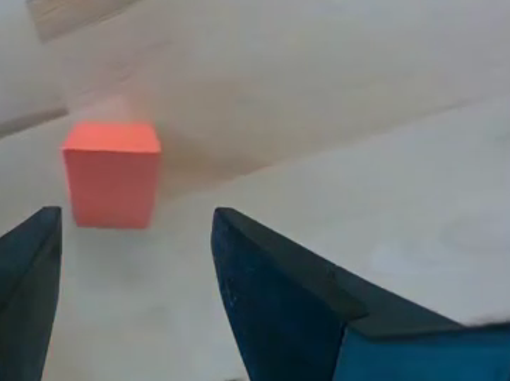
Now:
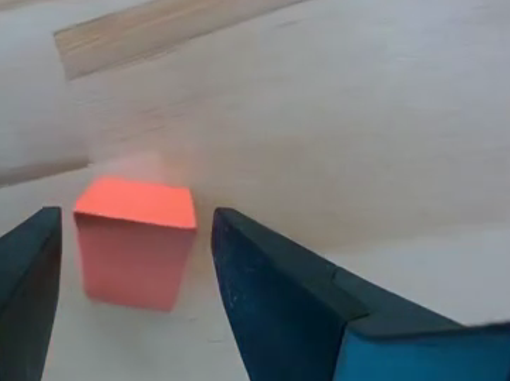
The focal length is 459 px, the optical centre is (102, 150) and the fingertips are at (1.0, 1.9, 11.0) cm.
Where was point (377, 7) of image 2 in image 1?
out of view
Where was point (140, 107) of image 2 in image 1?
[106, 60]
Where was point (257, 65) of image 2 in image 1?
[201, 16]
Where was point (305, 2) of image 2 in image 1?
out of view
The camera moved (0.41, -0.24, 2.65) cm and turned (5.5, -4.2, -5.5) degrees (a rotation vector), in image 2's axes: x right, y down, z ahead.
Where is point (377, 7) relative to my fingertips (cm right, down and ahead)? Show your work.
Same point in image 1: out of view, so can't triangulate
Depth by eye: about 12.6 cm
Right of the camera: about 7.7 cm
Down from the camera: about -4.0 cm
From the fingertips = (right, down, depth) - fingertips = (7.7, -4.0, 12.6) - (1.0, 1.9, 11.0) = (6.7, -5.9, 1.6) cm
Between the fingers? no
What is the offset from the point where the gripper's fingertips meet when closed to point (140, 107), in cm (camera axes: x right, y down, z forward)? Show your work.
Same point in image 1: (106, 60)
Lens distortion: small
With the camera's turn undone = (106, 60) rotated by (-5.5, 4.2, 5.5) degrees = (146, 107)
Parallax in x = 146 - 140 = 6 px, too small to triangulate
Depth by eye: about 14.2 cm
Right of the camera = (x - centre x) * depth / focal length = (140 - 102) * 14.2 / 459 = 1.2 cm
Down from the camera = (y - centre y) * depth / focal length = (107 - 150) * 14.2 / 459 = -1.3 cm
From the fingertips = (right, down, depth) - fingertips = (1.2, -1.3, 14.2) - (1.0, 1.9, 11.0) = (0.2, -3.2, 3.2) cm
Between the fingers? no
